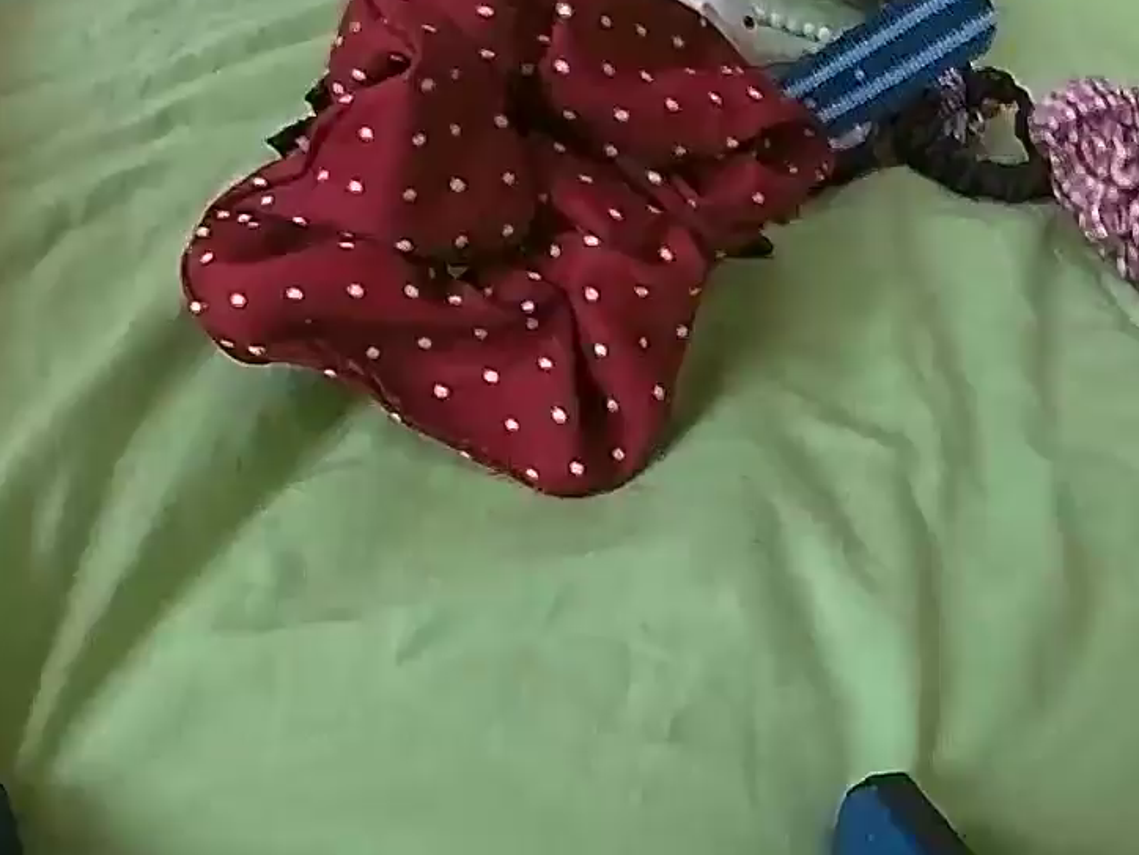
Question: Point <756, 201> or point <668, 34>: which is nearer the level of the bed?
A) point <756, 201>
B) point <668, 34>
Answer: A

